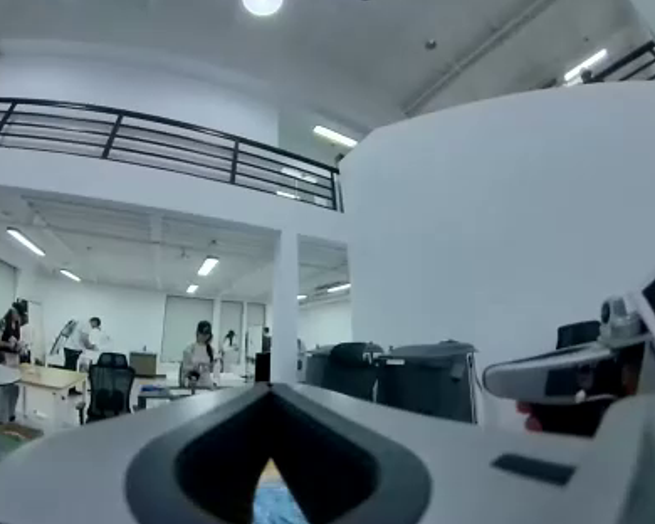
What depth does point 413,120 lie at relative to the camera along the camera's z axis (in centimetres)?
263.4

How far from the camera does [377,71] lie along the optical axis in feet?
12.298

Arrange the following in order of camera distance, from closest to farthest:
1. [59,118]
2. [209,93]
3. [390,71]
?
[59,118]
[209,93]
[390,71]

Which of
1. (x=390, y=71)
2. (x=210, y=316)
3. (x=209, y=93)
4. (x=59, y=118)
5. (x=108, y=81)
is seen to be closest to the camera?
(x=59, y=118)

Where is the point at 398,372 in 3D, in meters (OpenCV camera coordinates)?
(0.452, 0.665, 1.504)

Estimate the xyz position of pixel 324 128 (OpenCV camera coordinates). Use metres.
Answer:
(0.026, -2.442, 4.367)

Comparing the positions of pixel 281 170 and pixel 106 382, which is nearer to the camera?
pixel 106 382

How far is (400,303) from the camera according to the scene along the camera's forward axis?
252.3 cm

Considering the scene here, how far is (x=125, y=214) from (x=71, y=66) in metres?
2.360

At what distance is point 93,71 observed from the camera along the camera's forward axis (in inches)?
76.62

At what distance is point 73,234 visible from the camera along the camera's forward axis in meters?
2.499

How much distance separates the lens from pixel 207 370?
252.2 centimetres

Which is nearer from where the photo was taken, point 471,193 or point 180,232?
point 471,193

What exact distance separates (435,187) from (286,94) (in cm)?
280.5

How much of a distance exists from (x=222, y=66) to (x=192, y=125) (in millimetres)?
1346

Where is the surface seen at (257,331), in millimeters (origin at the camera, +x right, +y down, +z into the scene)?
(-1666, 1733, 5923)

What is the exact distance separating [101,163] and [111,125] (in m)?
0.681

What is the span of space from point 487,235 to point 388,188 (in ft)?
4.172

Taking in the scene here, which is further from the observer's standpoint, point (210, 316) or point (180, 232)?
point (210, 316)

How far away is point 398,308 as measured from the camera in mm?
2532

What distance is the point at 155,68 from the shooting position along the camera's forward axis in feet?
8.204

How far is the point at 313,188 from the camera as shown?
3.515 metres

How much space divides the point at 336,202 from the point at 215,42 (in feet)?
9.697
